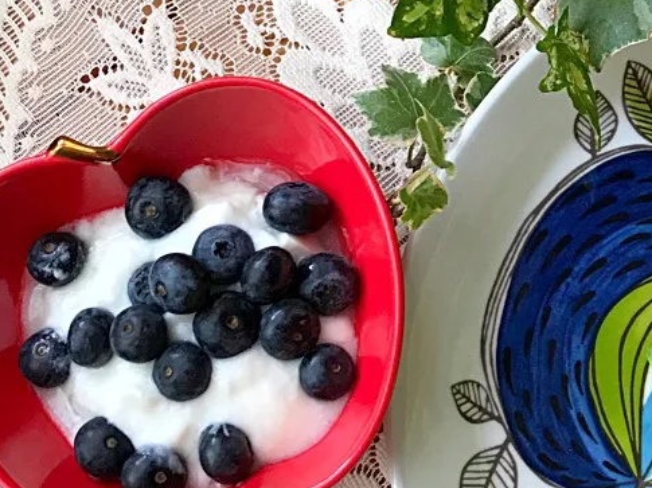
<question>I'm curious how wide the white yogurt is. I need it in m. Answer in a sentence.</question>
<answer>My estimate is 0.073 meters.</answer>
<question>What is the depth value of the white yogurt, in m? Tell me briefly.</question>
<answer>Close to 0.516 meters.</answer>
